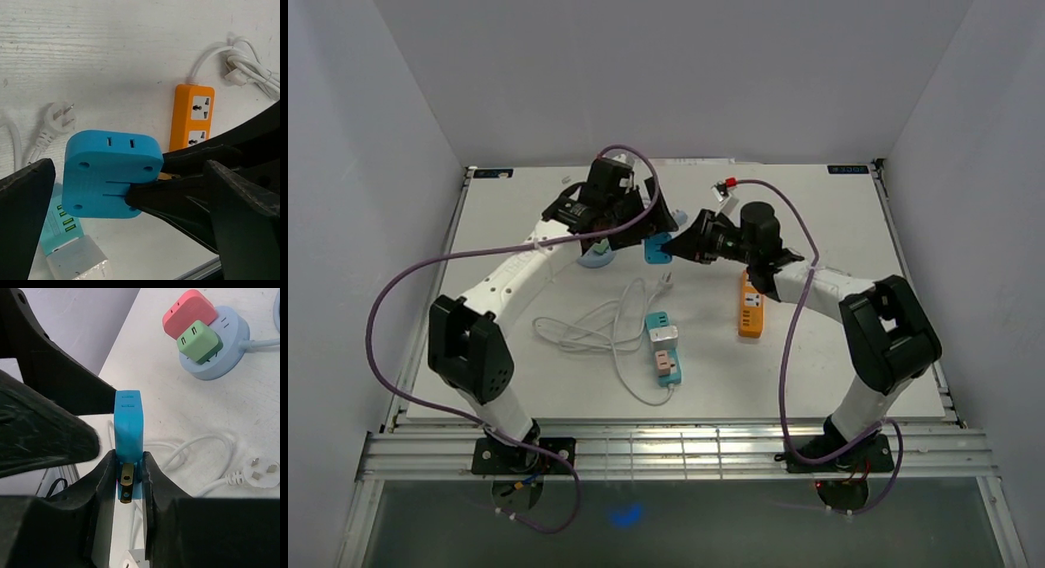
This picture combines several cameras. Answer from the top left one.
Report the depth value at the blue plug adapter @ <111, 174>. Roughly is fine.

Approximately 16 centimetres.

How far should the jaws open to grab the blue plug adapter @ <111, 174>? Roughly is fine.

Approximately 5 centimetres.

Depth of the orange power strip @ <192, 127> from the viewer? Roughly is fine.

Approximately 39 centimetres.

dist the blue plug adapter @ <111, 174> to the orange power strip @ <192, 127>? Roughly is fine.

Approximately 26 centimetres.

